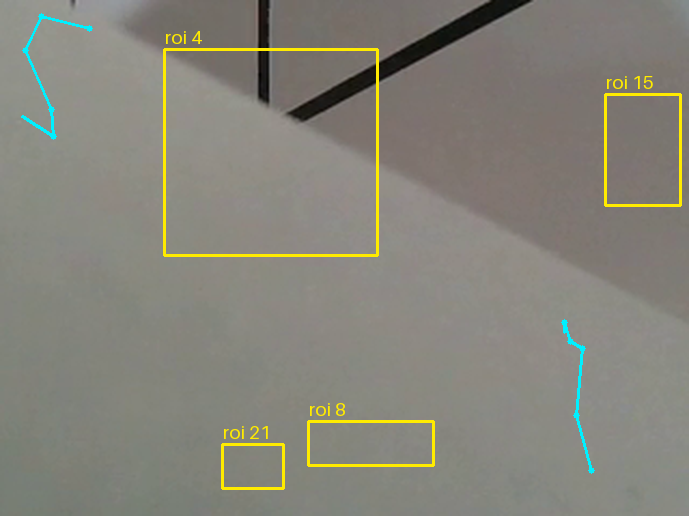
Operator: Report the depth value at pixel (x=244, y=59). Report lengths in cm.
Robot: Close to 18.8 cm.
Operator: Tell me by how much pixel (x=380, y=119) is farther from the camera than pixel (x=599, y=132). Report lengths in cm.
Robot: 3.5 cm behind.
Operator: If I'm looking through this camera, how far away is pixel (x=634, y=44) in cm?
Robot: Around 11.4 cm.
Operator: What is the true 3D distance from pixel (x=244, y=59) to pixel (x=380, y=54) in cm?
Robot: approx 4.5 cm
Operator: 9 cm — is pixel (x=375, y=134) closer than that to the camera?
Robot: nope
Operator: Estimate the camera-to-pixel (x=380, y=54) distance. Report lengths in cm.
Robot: 15.4 cm, roughly.
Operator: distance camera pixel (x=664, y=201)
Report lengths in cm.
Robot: It's 10.7 cm away.
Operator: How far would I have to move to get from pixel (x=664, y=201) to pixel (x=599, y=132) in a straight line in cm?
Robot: Best guess: 1.5 cm.
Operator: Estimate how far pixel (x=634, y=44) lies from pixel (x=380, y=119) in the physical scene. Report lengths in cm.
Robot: That's roughly 4.9 cm.
